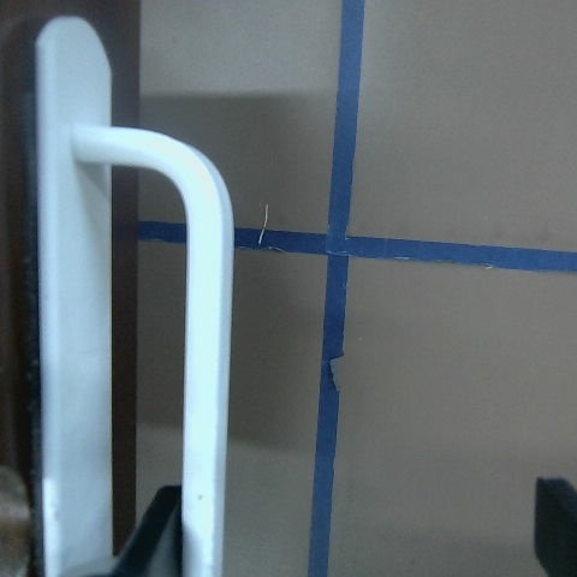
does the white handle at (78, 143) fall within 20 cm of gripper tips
yep
